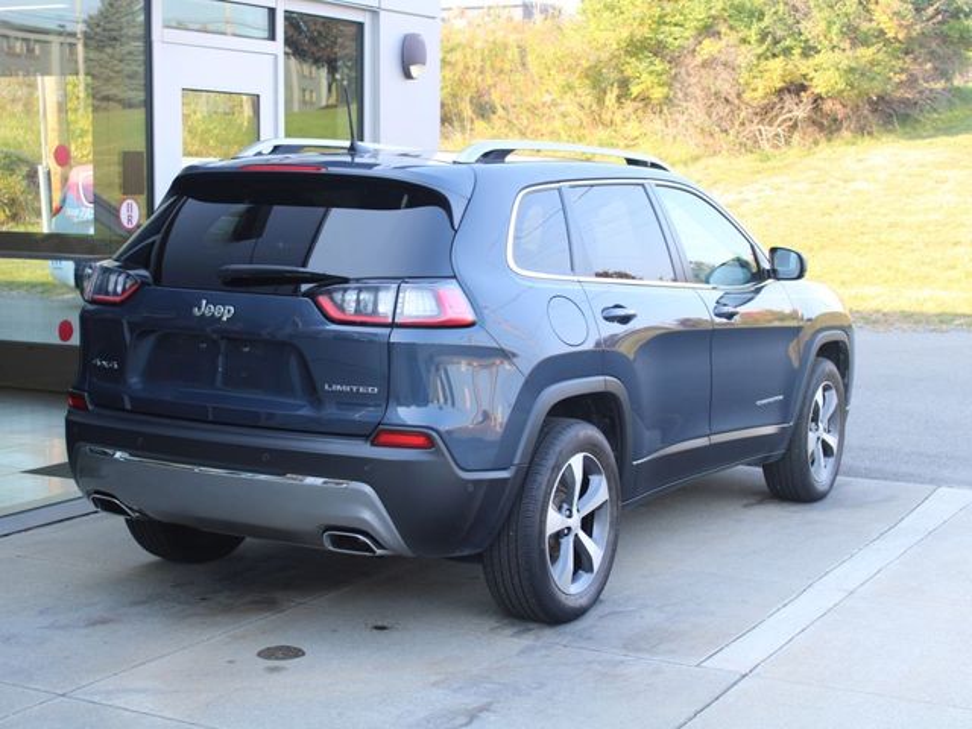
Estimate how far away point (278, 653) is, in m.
5.19
